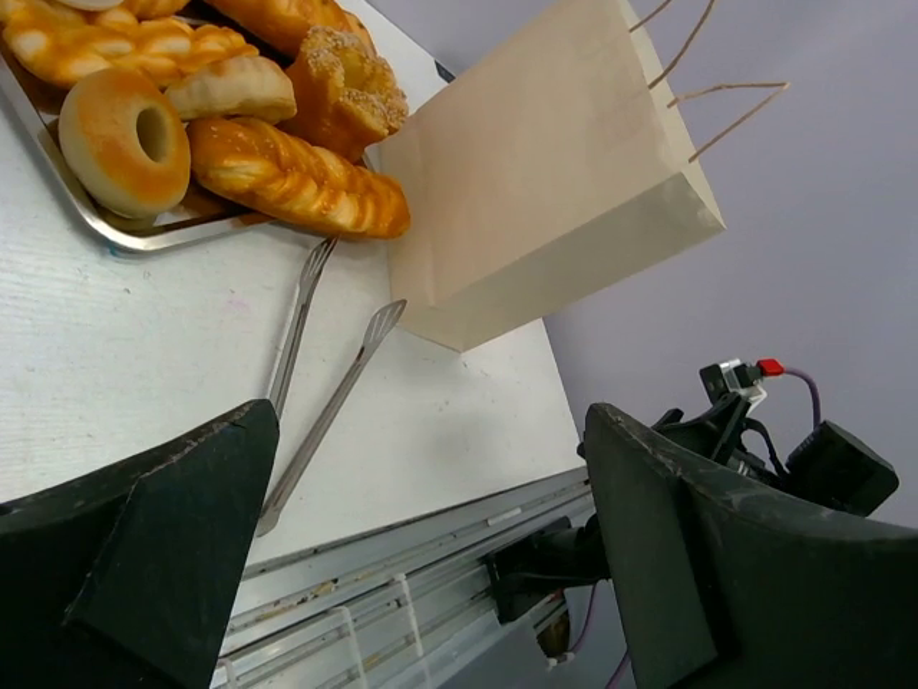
The bag at pixel (550, 172) is where the donut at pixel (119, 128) has to end up. Which way does it move, left or right?
[a] left
[b] right
Answer: b
Is the bag at pixel (550, 172) positioned on the right or on the left of the tray at pixel (205, 216), as seen in the image?
[a] left
[b] right
Answer: b
